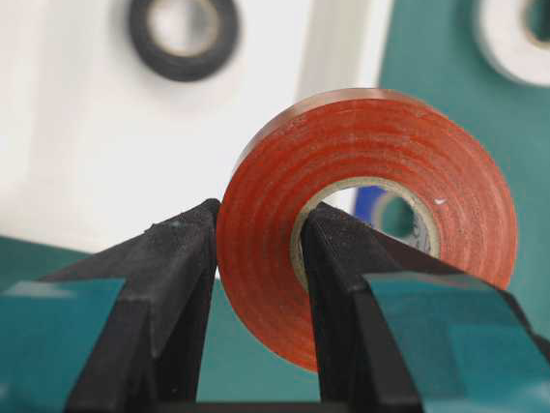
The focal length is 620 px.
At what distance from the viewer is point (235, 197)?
0.15 m

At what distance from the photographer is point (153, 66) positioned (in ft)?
1.18

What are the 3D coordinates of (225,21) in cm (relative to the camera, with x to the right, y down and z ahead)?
(-2.8, -10.6, 35.1)

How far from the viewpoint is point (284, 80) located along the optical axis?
14.86 inches

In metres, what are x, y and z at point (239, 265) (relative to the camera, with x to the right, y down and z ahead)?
(-0.009, 0.015, 0.153)

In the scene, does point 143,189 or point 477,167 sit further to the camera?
point 143,189

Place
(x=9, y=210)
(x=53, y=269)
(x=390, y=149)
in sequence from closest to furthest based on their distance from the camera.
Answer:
(x=390, y=149)
(x=9, y=210)
(x=53, y=269)

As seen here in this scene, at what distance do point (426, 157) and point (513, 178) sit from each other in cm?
27.0

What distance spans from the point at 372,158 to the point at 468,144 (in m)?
0.02

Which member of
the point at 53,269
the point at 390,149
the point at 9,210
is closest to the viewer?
the point at 390,149

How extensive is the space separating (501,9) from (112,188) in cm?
25.6

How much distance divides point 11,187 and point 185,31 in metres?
0.14

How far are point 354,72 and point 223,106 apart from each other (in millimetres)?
85

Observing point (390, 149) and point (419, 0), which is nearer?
point (390, 149)

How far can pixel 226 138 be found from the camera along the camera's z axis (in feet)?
1.26

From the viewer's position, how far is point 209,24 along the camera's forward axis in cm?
36.9

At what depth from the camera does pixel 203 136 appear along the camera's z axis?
15.07 inches

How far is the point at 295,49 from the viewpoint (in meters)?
0.37

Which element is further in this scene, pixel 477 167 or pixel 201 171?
pixel 201 171

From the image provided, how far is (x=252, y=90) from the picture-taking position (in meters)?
0.38

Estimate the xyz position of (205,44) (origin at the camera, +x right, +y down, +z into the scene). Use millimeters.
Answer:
(-42, -99, 370)

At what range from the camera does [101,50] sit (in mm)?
374
